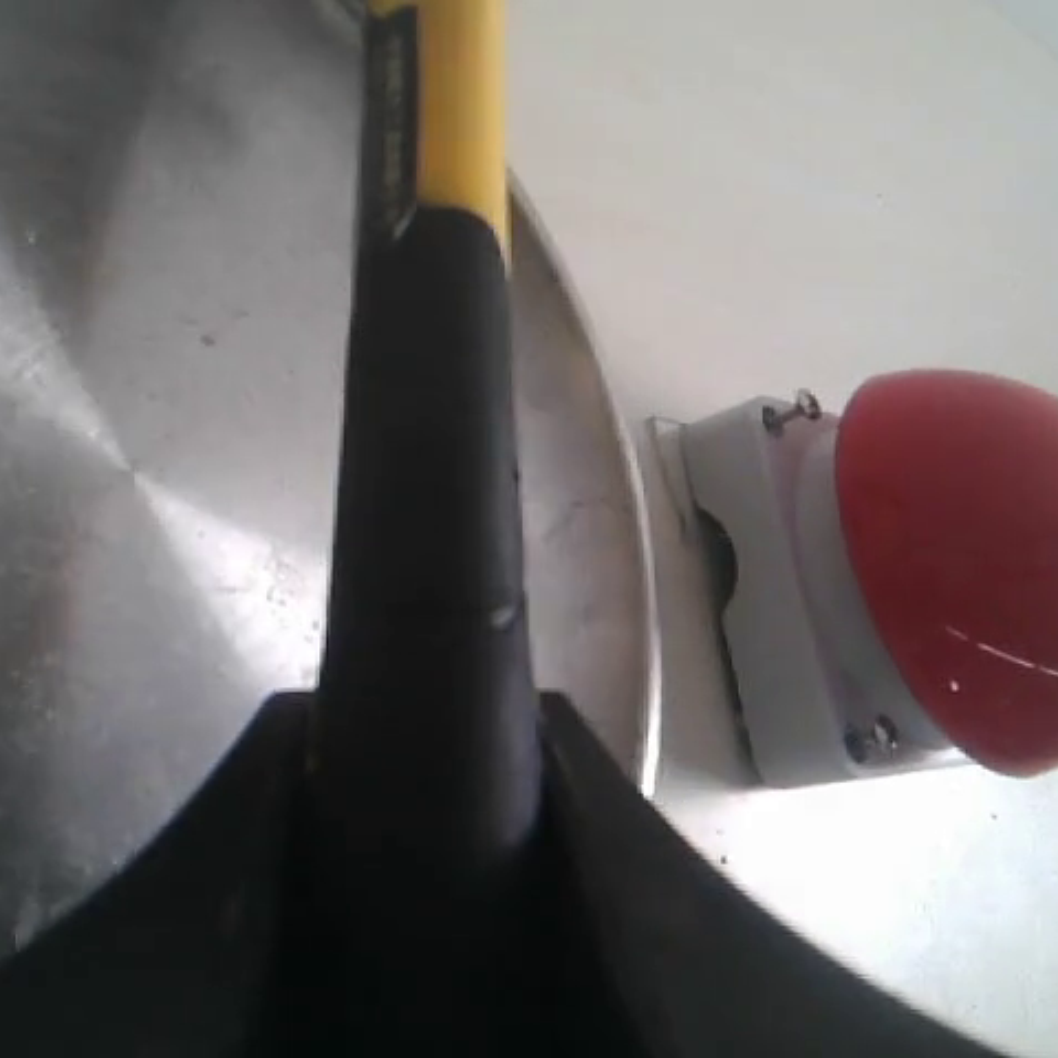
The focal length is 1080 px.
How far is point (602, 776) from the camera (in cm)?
9.1
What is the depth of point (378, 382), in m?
0.097
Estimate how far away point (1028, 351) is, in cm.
44.2
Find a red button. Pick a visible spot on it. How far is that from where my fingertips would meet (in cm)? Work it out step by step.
Where the fingertips would meet: pixel (427, 769), depth ≈ 12.0 cm
Red button: pixel (977, 483), depth ≈ 21.0 cm
Forward = object depth - fingertip depth = 21.0 - 12.0 = 9.0 cm
Right of the fingertips ≈ 10.7 cm
Down from the fingertips ≈ -3.1 cm
Total distance = sqrt(forward^2 + right^2 + down^2) = sqrt(9.0^2 + 10.7^2 + (-3.1)^2) = 14.3 cm
